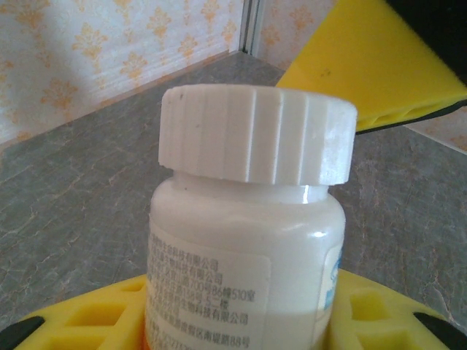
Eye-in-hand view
Estimate the physical length of the ribbed white cap from the picture. [inches] Reply in plain English.

Somewhere around 1.7 in.

